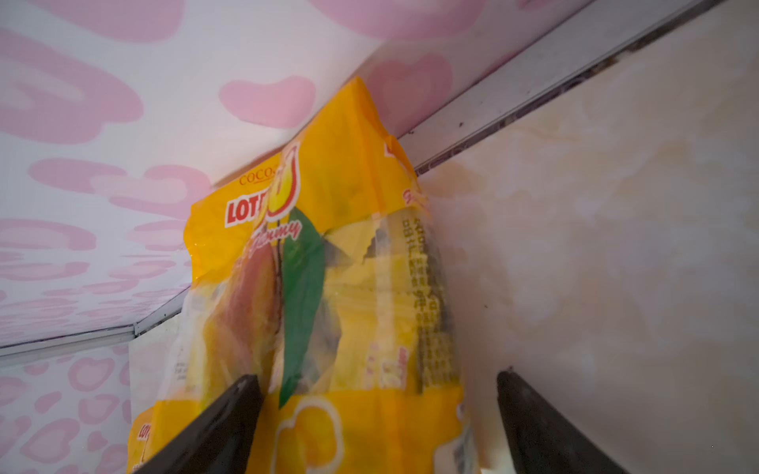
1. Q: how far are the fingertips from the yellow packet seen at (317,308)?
The gap is 3.5 centimetres.
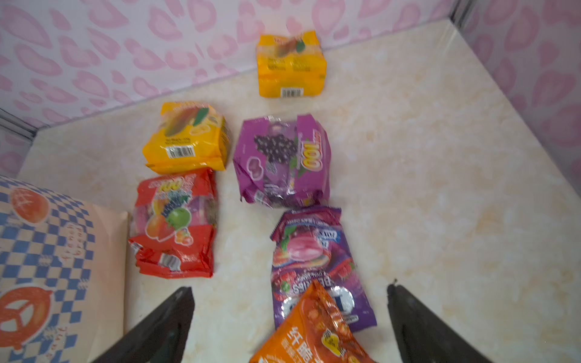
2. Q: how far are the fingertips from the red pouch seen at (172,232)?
The gap is 29.4 centimetres.
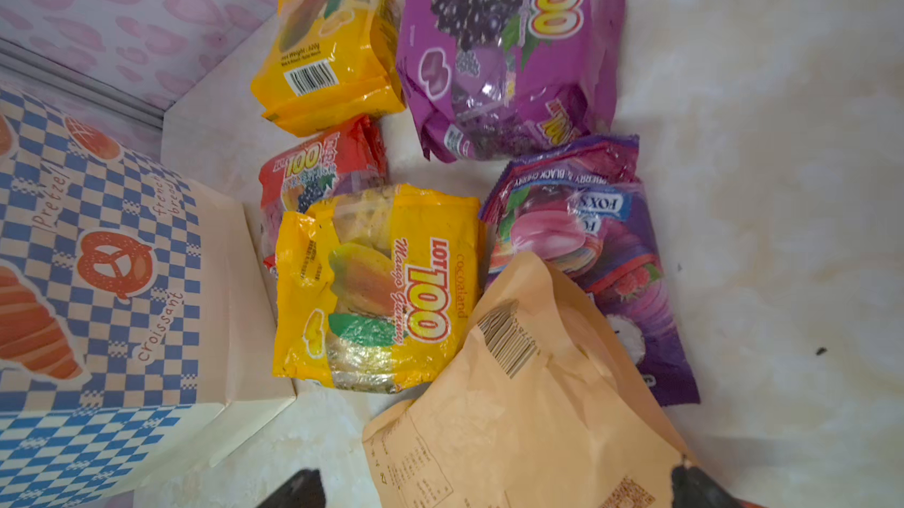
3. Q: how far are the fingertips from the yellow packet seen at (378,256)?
The gap is 19.4 centimetres.
